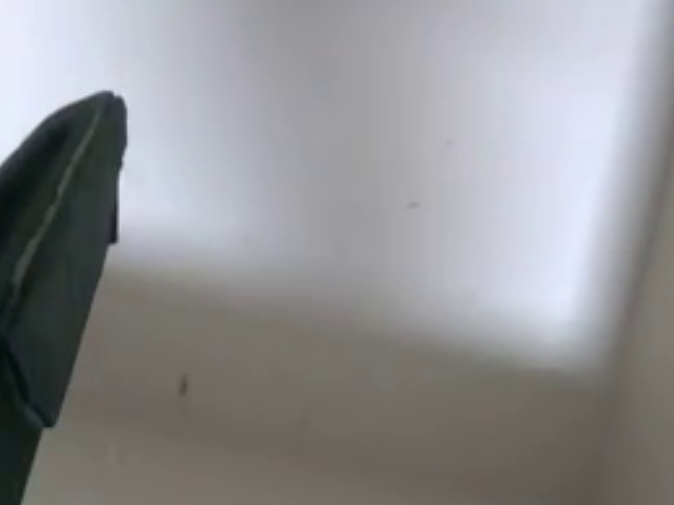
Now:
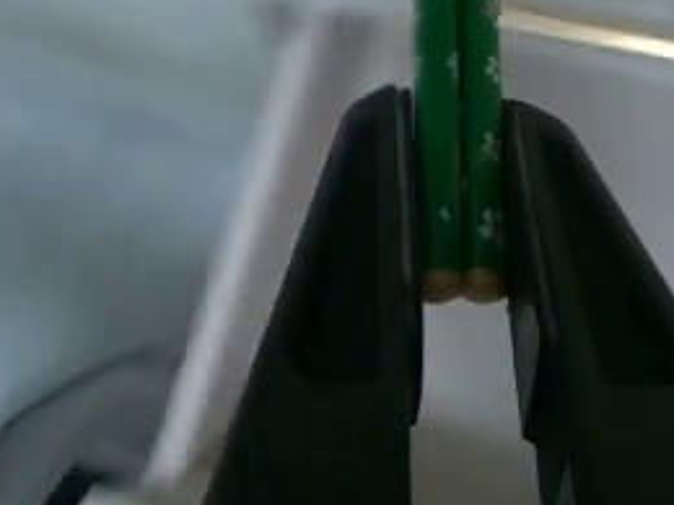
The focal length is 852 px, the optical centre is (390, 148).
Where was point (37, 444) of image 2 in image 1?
out of view
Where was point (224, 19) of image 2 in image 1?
out of view
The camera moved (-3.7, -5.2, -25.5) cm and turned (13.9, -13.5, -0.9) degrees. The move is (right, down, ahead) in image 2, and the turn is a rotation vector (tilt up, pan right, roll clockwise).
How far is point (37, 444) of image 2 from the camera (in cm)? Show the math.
In image 1: out of view, so can't triangulate
Depth by eye ≈ 80.7 cm
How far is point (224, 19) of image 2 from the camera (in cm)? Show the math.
In image 1: out of view, so can't triangulate
Depth by eye ≈ 60.0 cm
